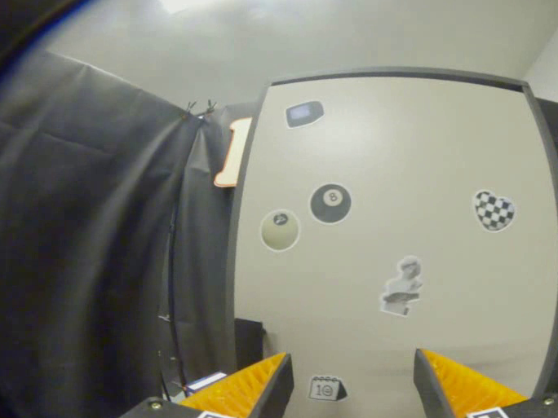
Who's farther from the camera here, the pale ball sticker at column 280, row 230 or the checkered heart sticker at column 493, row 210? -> The farther one is the pale ball sticker.
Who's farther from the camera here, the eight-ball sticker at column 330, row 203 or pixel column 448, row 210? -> The farther one is the eight-ball sticker at column 330, row 203.
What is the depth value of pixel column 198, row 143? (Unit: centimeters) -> Its depth is about 96.9cm.
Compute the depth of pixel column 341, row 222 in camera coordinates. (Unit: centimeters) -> Approximately 20.8cm.
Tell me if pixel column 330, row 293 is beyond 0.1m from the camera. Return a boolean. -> True
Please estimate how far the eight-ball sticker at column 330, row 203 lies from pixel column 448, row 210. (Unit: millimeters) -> Estimated: 95mm.
